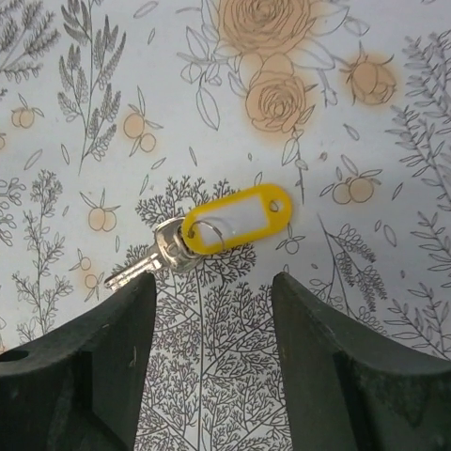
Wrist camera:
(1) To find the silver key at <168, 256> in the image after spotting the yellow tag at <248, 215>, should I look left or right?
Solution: Left
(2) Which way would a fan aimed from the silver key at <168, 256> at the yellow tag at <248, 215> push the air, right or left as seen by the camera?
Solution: Right
